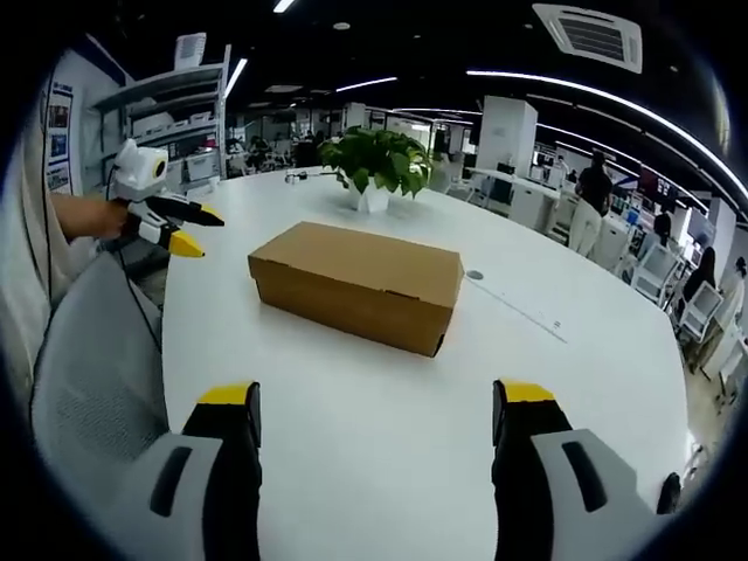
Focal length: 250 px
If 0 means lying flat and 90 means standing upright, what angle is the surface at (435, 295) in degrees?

2°

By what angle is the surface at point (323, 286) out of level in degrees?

89°

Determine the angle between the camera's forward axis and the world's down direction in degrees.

56°

